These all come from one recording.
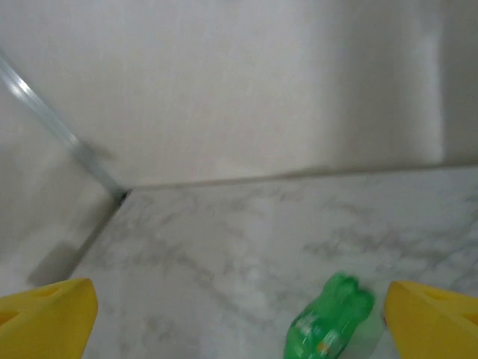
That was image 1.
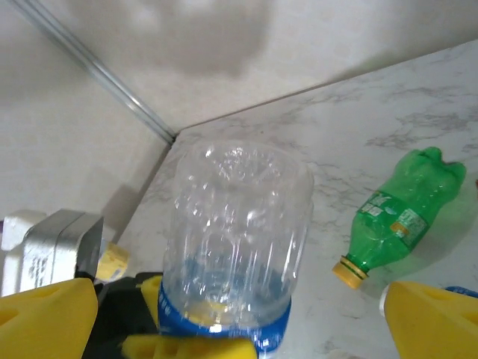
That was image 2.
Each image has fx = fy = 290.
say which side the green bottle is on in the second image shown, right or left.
right
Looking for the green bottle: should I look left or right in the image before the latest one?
right
